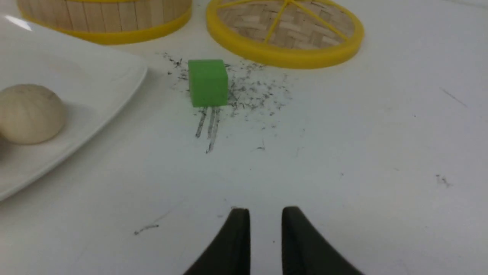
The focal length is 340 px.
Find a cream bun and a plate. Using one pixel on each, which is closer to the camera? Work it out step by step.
Cream bun: at (31, 114), depth ≈ 25.9 cm
Plate: at (95, 80), depth ≈ 34.9 cm
Depths: 25.9 < 34.9
Closer: cream bun
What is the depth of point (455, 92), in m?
0.413
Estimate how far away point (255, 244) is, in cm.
23.9
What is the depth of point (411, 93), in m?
0.401
